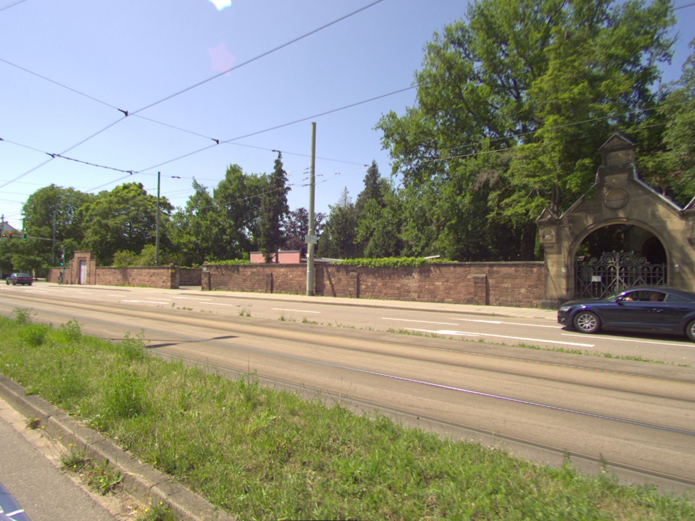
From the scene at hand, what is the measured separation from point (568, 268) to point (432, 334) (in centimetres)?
927

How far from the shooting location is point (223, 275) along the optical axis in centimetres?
3266

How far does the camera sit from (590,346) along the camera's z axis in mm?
10225

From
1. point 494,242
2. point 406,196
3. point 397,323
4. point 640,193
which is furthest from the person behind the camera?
point 494,242

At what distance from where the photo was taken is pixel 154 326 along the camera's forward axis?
39.3ft

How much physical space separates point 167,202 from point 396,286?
53759 mm

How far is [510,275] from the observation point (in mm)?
19353

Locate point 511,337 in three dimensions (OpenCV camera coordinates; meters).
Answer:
(4.20, 1.93, 11.44)

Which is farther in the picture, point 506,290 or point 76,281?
point 76,281

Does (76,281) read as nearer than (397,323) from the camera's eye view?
No

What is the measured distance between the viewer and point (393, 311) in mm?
18047

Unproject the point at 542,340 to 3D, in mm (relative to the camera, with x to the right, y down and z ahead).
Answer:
(4779, 1911, 10957)

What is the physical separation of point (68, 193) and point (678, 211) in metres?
72.0

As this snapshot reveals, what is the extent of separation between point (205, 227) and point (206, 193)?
709cm

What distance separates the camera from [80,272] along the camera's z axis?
5004 cm

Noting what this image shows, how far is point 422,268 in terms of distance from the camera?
2205cm

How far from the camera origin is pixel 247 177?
62.5 meters

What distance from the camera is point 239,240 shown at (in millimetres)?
58498

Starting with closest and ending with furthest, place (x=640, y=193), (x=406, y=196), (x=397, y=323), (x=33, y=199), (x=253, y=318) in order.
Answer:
(x=397, y=323), (x=253, y=318), (x=640, y=193), (x=406, y=196), (x=33, y=199)

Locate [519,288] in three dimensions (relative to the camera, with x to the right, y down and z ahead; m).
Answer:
(7.38, 1.20, 19.11)

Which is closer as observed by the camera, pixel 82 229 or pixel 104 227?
pixel 104 227

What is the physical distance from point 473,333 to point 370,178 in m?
39.9

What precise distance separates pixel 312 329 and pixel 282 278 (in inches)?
654
